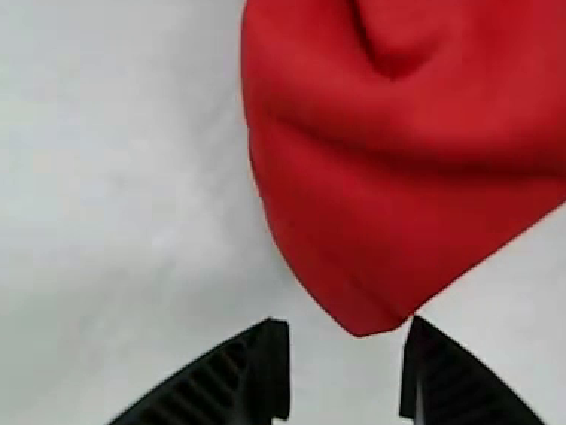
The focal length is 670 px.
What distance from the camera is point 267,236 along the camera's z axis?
0.530 ft

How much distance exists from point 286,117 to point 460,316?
0.259 ft

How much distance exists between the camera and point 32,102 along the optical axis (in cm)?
14.6

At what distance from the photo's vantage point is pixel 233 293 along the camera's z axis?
169mm

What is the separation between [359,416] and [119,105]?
108 mm

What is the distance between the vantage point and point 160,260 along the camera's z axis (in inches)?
6.45

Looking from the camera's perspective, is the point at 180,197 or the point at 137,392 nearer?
the point at 180,197

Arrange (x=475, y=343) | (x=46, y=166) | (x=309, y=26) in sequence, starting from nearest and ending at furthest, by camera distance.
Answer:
(x=309, y=26)
(x=46, y=166)
(x=475, y=343)

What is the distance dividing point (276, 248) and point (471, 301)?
0.05 meters

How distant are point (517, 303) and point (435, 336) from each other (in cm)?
5.6

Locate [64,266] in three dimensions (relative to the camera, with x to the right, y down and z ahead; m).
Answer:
(-0.052, 0.013, 0.164)

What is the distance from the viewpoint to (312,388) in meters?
0.18

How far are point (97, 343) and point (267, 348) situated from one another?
0.07m

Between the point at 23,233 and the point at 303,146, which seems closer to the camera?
the point at 303,146

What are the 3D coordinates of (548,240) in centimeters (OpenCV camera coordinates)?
(6.7, 0.7, 16.6)

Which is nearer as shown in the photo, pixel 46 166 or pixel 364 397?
pixel 46 166

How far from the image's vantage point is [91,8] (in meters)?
0.14

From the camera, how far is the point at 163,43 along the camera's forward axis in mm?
142

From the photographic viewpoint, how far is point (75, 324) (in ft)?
0.56

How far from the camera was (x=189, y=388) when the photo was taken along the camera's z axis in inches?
4.35

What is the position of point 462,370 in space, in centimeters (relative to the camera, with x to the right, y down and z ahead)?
(3.1, 2.7, 11.3)

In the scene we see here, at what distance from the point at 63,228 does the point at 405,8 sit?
0.300ft

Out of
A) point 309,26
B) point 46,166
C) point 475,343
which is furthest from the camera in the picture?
point 475,343
